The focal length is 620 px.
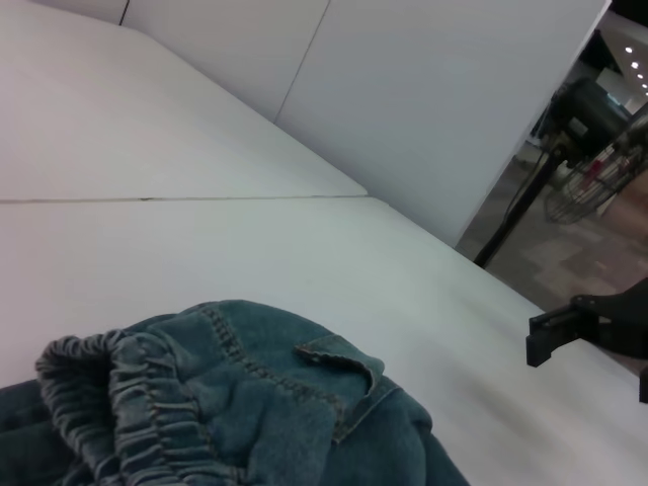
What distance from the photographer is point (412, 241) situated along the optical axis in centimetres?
83.5

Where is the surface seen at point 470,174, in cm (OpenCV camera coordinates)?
(23.0, -10.8, 93.0)

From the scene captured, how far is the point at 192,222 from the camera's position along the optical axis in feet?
1.858

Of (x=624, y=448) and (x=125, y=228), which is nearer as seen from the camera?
(x=125, y=228)

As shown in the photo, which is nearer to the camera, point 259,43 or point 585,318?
point 585,318

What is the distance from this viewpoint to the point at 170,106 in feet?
2.807

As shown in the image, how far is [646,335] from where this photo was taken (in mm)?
432

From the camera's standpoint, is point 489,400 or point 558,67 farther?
point 558,67

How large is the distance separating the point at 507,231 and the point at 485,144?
1.013m

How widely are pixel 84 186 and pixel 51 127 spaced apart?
120mm

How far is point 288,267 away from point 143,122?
0.990 feet

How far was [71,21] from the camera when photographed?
39.79 inches

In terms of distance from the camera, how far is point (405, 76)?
0.957m

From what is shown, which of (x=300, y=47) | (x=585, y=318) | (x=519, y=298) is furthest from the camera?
(x=300, y=47)

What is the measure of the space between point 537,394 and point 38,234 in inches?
18.00

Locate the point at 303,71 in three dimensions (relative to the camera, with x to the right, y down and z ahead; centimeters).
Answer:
(-2.4, -29.7, 104.8)

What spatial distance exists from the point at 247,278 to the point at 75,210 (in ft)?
0.478

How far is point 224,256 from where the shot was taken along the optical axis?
537 mm

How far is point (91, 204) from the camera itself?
50.8 centimetres

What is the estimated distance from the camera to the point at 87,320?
0.378 m

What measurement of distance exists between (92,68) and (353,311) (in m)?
0.532

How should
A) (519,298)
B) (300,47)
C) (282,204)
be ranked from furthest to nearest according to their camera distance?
1. (300,47)
2. (519,298)
3. (282,204)

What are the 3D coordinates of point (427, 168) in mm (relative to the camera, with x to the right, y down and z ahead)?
(171, -121, 959)
